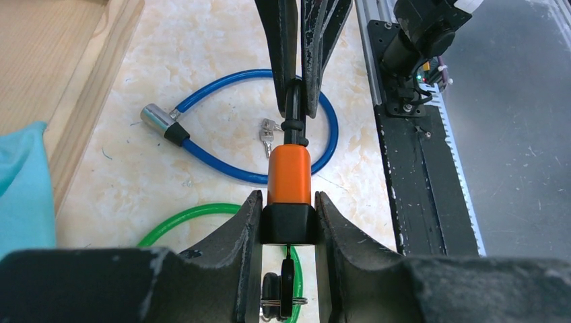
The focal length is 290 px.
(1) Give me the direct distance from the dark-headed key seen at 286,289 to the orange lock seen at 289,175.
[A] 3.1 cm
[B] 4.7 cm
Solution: B
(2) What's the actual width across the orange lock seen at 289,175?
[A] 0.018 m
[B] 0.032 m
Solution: A
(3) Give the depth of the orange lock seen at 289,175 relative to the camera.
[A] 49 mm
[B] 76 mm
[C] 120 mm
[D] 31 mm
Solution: C
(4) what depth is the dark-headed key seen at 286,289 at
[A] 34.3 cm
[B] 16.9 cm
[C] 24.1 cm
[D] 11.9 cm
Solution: D
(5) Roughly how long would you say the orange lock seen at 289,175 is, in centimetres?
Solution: 2.5 cm
